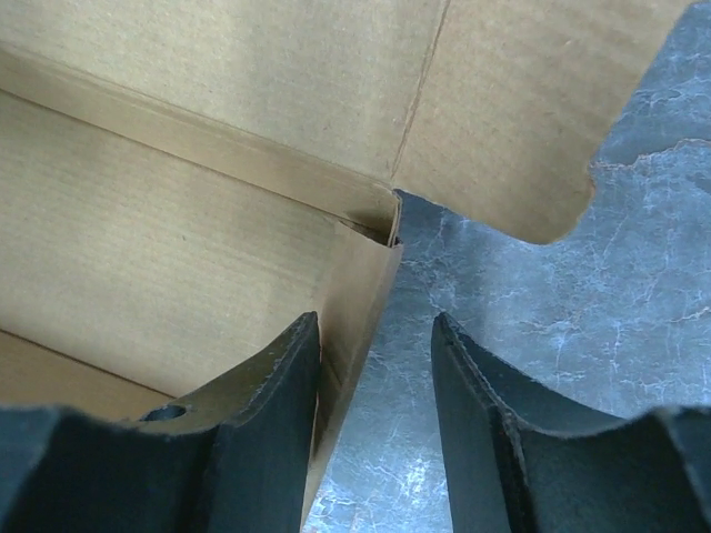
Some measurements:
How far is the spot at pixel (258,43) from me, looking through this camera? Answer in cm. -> Depth: 12 cm.
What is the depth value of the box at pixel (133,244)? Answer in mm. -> 185 mm.
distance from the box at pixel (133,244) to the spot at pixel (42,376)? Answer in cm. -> Just about 6 cm.
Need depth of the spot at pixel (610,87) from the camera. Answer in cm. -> Depth: 9 cm.
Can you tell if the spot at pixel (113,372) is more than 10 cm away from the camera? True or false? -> True.
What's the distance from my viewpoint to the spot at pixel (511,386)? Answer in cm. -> Roughly 9 cm from the viewpoint.
